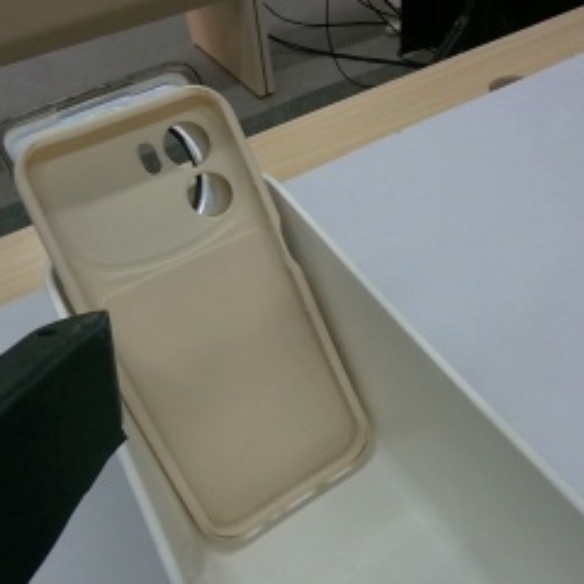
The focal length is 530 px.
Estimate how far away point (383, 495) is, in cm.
22.8
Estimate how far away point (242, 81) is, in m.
1.837
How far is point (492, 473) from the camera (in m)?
0.162
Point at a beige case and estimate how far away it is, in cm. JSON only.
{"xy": [156, 225], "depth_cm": 20.5}
